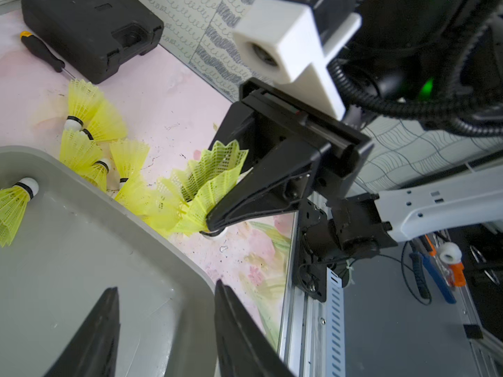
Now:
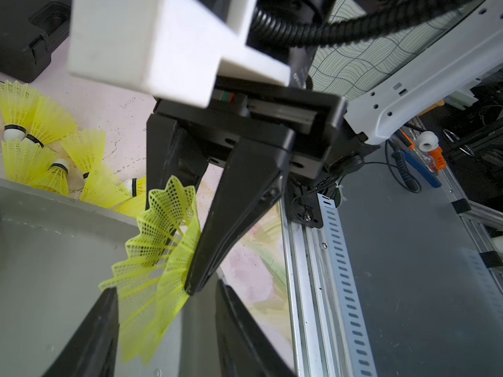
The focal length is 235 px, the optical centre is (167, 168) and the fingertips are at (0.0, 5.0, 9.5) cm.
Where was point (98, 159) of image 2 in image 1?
[136, 168]
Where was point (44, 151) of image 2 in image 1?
[95, 147]
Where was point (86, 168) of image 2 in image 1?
[125, 174]
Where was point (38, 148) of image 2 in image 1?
[91, 143]
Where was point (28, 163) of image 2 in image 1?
[79, 154]
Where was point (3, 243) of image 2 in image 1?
[40, 215]
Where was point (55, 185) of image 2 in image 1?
[97, 179]
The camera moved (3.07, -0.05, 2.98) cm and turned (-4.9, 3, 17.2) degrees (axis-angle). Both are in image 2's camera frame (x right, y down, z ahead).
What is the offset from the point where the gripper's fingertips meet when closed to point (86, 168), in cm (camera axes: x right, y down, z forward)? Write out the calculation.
Same point in image 1: (125, 174)
Lens distortion: small
With the camera's turn undone = (125, 174) rotated by (4.9, -3, -17.2) degrees = (113, 168)
Parallax in x = 113 - 86 = 27 px
Pixels from centre = 113 - 167 = -54 px
Depth = (focal length * move right - pixels from centre * move ahead) / parallax = (235 * 3.07 - (-54) * 2.98) / 27 = (721.45 - (-160.92)) / 27 = 882.37 / 27 = 32.7 cm
Right of the camera = (x - centre x) * depth / focal length = (86 - 167) * 32.7 / 235 = -11.3 cm
Down from the camera = (y - centre y) * depth / focal length = (168 - 168) * 32.7 / 235 = 0.0 cm
Offset = (right, down, depth) - fingertips = (-11.3, 0.0, 32.7) - (0.0, 5.0, 9.5) = (-11.3, -5.0, 23.2) cm
Between the fingers? no
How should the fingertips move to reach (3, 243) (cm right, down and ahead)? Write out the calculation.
Same point in image 1: (40, 215)
Lens distortion: small
With the camera's turn undone = (40, 215) rotated by (4.9, -3, -17.2) degrees = (44, 233)
Parallax in x = 44 - 3 = 41 px
Pixels from centre = 44 - 167 = -123 px
Depth = (focal length * move right - pixels from centre * move ahead) / parallax = (235 * 3.07 - (-123) * 2.98) / 41 = (721.45 - (-366.54)) / 41 = 1087.99 / 41 = 26.5 cm
Right of the camera: about -18.5 cm
Down from the camera: about 8.0 cm
Offset = (right, down, depth) - fingertips = (-18.5, 8.0, 26.5) - (0.0, 5.0, 9.5) = (-18.5, 3.0, 17.0) cm
Between the fingers? no
